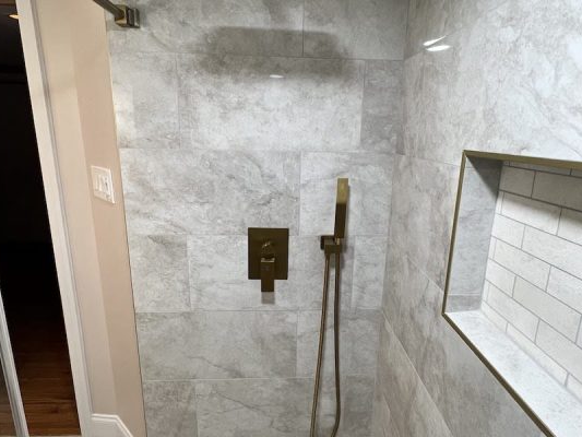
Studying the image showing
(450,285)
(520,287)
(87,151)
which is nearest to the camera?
(520,287)

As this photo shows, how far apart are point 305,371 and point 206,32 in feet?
4.48

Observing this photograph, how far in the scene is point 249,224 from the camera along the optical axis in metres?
1.36

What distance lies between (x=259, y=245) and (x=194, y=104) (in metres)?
0.56

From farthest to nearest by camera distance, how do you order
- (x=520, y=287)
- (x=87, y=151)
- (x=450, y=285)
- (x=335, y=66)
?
(x=87, y=151) > (x=335, y=66) > (x=450, y=285) > (x=520, y=287)

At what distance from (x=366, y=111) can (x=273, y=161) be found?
38 centimetres

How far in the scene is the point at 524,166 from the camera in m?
0.75

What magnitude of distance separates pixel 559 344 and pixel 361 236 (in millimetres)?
787

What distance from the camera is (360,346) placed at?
150 centimetres

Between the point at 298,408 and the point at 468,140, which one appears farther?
the point at 298,408

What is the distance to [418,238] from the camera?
110 centimetres

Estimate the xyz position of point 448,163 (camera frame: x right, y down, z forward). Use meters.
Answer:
(0.41, -0.14, 0.91)

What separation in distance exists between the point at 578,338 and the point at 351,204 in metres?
0.84

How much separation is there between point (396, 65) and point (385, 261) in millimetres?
736

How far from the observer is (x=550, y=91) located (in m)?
0.56

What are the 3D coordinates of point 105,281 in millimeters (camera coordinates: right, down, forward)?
(-819, 278, 1593)

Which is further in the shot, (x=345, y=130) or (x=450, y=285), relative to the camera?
(x=345, y=130)

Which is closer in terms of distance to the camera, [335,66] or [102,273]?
[335,66]

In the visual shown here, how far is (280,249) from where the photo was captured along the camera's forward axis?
4.54 ft

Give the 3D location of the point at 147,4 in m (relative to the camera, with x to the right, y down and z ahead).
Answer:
(-0.47, -0.70, 1.18)

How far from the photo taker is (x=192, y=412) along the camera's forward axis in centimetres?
156

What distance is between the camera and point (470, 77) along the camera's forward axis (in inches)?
31.5

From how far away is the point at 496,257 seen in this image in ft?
2.79
